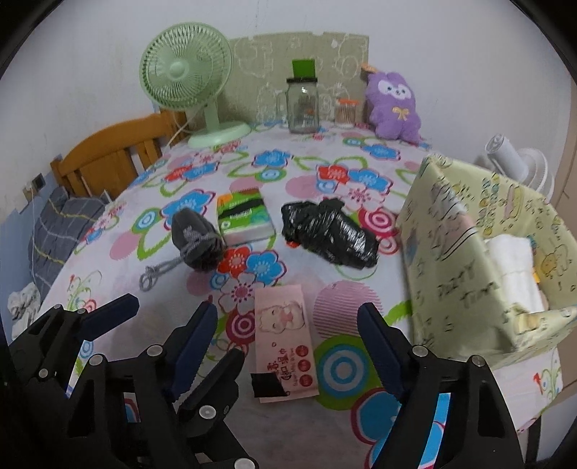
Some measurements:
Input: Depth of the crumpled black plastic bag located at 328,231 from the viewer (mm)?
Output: around 196 mm
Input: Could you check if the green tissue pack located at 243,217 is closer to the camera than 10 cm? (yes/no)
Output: no
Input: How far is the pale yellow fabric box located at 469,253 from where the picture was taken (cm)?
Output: around 8.4 cm
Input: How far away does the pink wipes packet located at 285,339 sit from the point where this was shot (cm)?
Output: around 14.8 cm
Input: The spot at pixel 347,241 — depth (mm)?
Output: around 191 mm
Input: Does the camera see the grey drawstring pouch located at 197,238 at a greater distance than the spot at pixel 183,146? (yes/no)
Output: no
